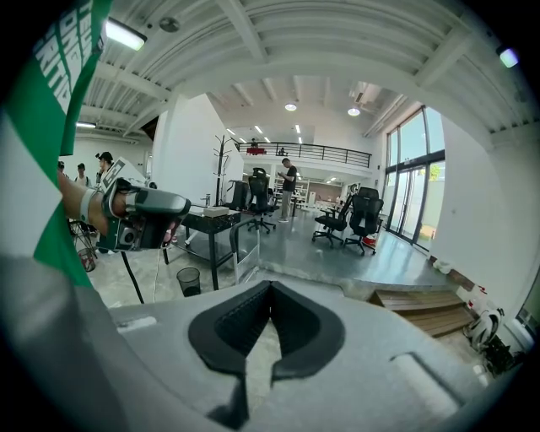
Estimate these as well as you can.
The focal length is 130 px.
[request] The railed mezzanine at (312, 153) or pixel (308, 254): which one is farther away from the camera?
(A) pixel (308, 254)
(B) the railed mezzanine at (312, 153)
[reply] (B) the railed mezzanine at (312, 153)
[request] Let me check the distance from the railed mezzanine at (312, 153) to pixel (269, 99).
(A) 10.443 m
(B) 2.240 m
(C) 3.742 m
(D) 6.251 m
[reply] (C) 3.742 m
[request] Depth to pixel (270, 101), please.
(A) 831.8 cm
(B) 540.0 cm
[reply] (B) 540.0 cm
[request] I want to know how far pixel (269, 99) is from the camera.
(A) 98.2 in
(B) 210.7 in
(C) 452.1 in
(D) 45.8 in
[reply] (B) 210.7 in
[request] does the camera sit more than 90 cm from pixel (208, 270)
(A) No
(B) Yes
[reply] (B) Yes
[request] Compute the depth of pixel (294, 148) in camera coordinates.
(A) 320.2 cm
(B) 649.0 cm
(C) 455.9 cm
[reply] (B) 649.0 cm
